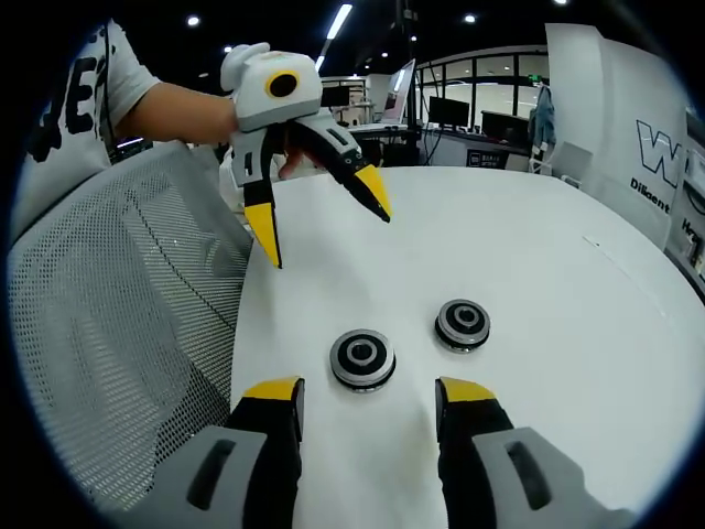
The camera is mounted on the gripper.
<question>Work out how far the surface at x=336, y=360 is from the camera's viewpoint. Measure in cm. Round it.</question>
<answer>Roughly 14 centimetres</answer>
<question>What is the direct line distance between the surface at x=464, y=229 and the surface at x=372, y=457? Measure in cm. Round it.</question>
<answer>Roughly 30 centimetres</answer>
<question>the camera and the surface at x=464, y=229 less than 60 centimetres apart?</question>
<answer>Yes</answer>
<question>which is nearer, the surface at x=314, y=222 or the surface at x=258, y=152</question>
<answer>The surface at x=258, y=152</answer>
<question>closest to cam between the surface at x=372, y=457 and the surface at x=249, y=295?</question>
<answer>The surface at x=372, y=457</answer>
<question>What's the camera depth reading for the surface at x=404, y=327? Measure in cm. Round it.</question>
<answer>Roughly 18 centimetres</answer>
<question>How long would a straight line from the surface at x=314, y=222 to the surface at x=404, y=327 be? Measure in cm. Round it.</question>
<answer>Roughly 22 centimetres</answer>
